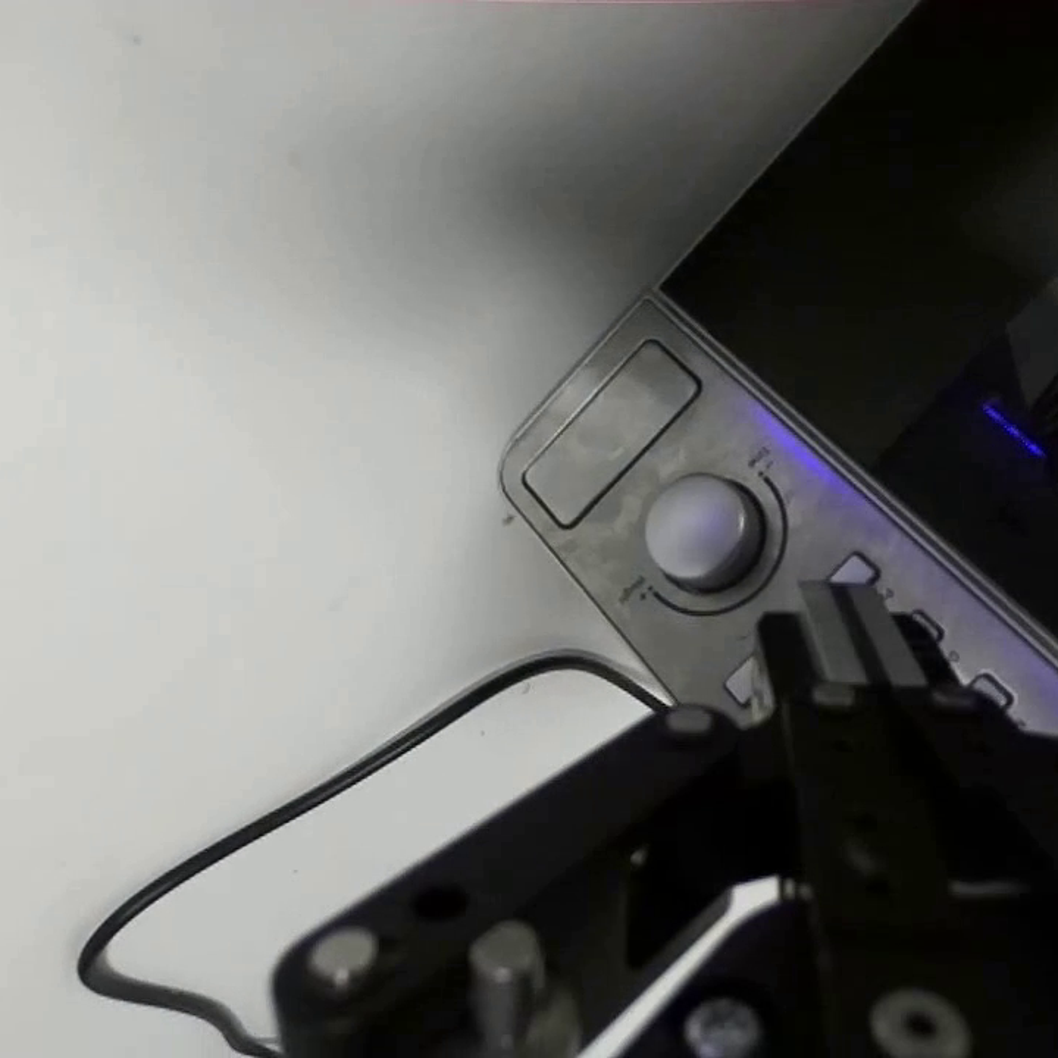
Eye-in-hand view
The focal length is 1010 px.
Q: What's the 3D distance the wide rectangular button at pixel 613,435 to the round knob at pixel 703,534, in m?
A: 0.050 metres
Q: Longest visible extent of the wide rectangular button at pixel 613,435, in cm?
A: 5.9 centimetres
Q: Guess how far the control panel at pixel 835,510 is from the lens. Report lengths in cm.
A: 26.3 centimetres
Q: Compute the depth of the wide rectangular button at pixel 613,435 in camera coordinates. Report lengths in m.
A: 0.299 metres
